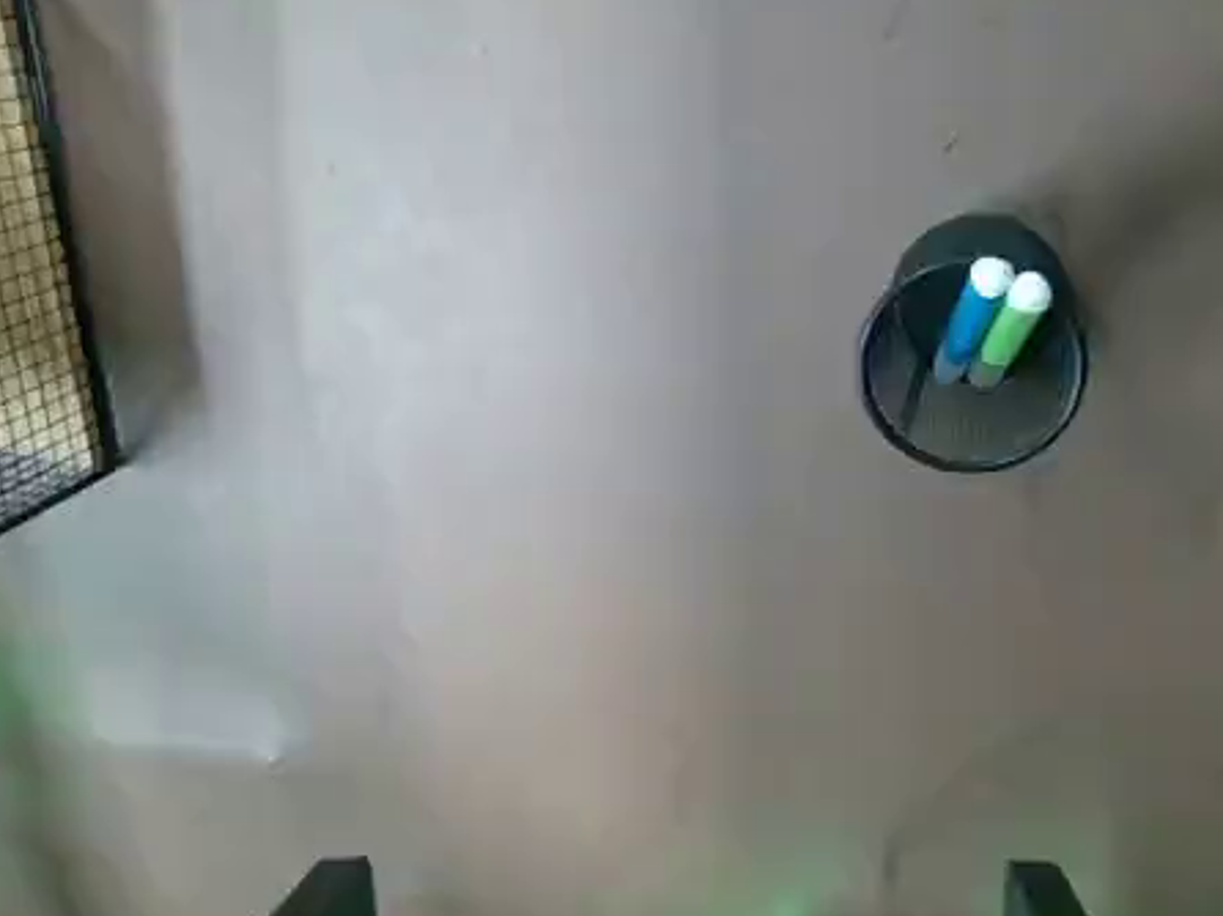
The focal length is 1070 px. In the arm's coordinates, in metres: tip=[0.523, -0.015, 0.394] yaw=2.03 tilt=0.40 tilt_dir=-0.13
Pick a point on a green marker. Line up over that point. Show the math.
Green marker: pixel (1013, 330)
Going straight down, the gripper lands at: (918, 286)
Error right in the image ≈ 0.041 m
Error up in the image ≈ -0.001 m
Image right, in the arm's axes = (cos(yaw), sin(yaw)) = (cos(2.03), sin(2.03)) = (-0.443, 0.896)
Image up, in the arm's axes = (-sin(yaw), cos(yaw)) = (-0.896, -0.443)
Move = error right * image right + error up * image up = 0.041 * (-0.443, 0.896) + (-0.001) * (-0.896, -0.443) = (-0.017, 0.037) m
Target = tip + move = (0.523, -0.015) + (-0.017, 0.037) = (0.506, 0.022) m
Length of the move = sqrt((-0.017)^2 + 0.037^2) = 0.041 m
Lined up already (within 0.02 m)? 0.041 >= 0.02, so no
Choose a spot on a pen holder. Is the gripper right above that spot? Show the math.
Pen holder: pixel (972, 429)
Going straight down, the gripper lands at: (918, 286)
Error right in the image ≈ 0.028 m
Error up in the image ≈ -0.058 m
Image right, in the arm's axes = (cos(yaw), sin(yaw)) = (cos(2.03), sin(2.03)) = (-0.443, 0.896)
Image up, in the arm's axes = (-sin(yaw), cos(yaw)) = (-0.896, -0.443)
Move = error right * image right + error up * image up = 0.028 * (-0.443, 0.896) + (-0.058) * (-0.896, -0.443) = (0.040, 0.051) m
Target = tip + move = (0.523, -0.015) + (0.040, 0.051) = (0.563, 0.036) m
Length of the move = sqrt(0.040^2 + 0.051^2) = 0.065 m
Lined up (within 0.02 m)? 0.065 >= 0.02, so no
